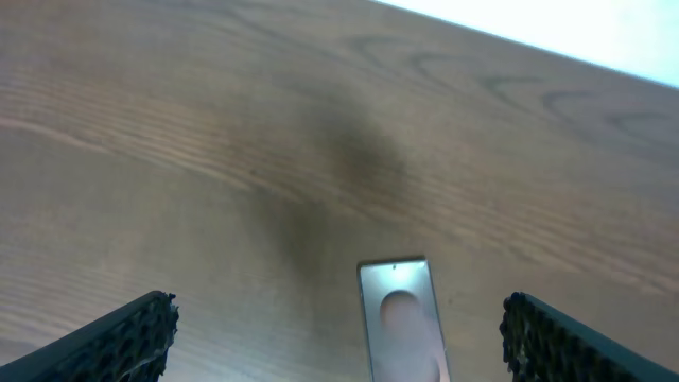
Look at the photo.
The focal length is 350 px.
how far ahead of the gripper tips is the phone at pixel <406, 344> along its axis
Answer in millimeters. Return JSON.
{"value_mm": 164}
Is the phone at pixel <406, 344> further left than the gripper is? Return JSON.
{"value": false}
